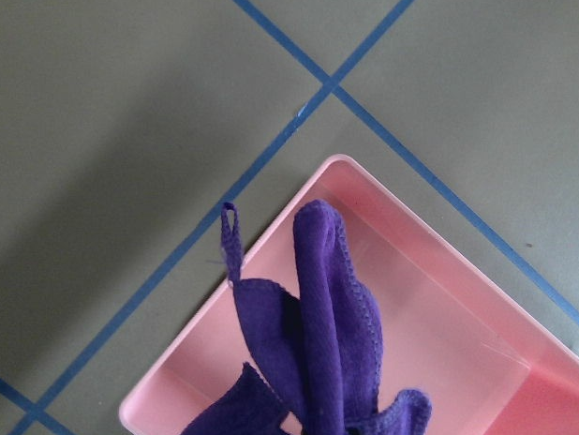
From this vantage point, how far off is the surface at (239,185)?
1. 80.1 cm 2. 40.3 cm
2.
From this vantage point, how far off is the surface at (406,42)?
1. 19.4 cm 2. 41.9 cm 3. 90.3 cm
2.
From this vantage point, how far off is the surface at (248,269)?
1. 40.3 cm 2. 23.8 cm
1.
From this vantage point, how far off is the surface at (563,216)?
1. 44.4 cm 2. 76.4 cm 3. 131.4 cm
1.
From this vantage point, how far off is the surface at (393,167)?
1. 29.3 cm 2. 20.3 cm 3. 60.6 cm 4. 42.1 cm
4.
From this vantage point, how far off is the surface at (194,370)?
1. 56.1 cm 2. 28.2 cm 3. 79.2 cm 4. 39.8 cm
4.
